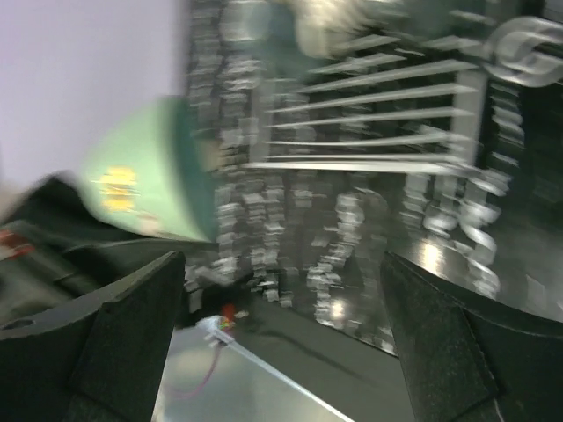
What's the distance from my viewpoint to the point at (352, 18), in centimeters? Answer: 39.1 centimeters from the camera.
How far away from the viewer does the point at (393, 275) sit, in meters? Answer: Somewhere near 0.129 meters.
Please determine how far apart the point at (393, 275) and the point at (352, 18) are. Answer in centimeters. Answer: I'd say 36.3 centimeters.
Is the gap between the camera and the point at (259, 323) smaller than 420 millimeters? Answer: no
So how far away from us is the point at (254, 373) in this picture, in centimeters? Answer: About 65.2 centimeters.
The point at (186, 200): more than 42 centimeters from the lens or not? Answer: no
